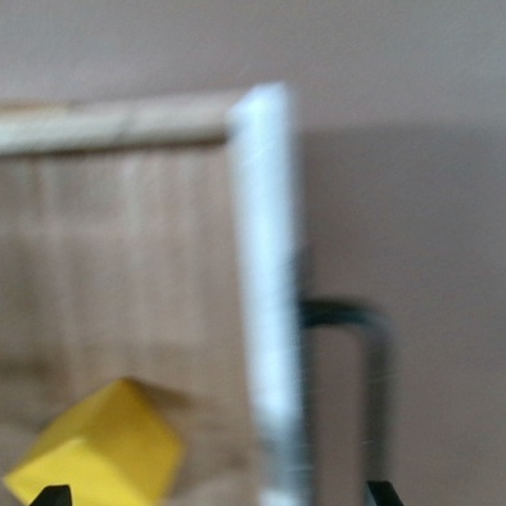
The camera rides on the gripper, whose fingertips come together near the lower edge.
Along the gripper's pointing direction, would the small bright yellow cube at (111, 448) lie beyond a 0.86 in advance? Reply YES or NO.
YES
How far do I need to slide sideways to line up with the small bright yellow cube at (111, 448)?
left: 0.050 m
